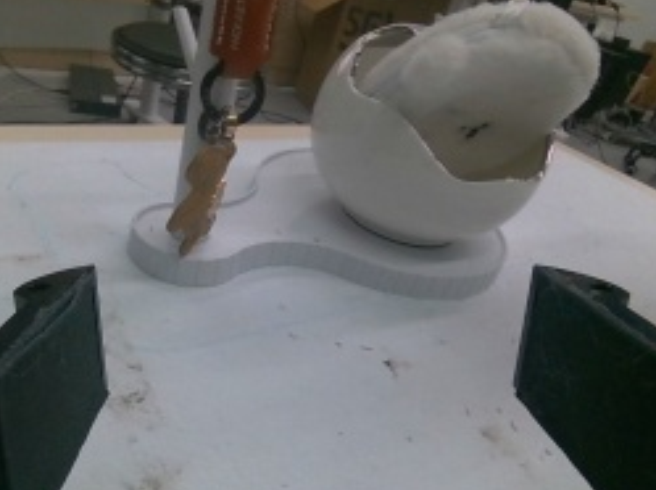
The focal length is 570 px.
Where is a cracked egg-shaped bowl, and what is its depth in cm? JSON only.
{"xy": [425, 209], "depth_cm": 29.9}
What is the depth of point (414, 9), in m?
2.48
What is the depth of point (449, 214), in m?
0.30
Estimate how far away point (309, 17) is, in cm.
267.1
